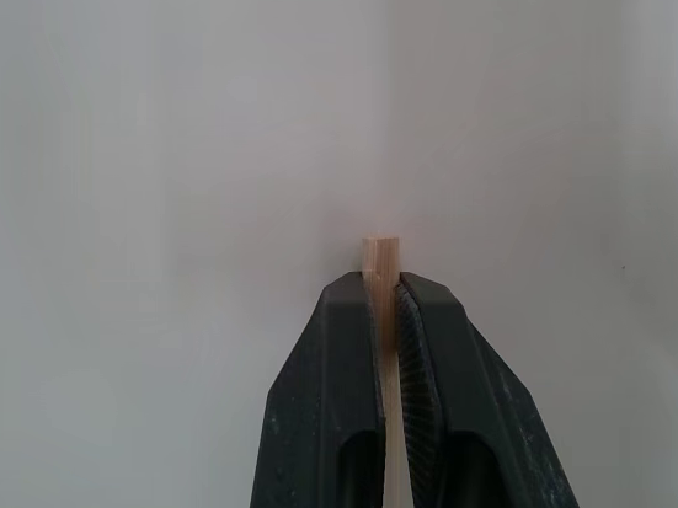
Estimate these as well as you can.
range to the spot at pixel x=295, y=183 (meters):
0.108
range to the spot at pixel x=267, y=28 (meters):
0.104
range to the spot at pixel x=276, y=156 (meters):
0.107
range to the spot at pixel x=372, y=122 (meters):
0.108
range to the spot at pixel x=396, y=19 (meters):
0.106
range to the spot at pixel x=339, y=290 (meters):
0.084
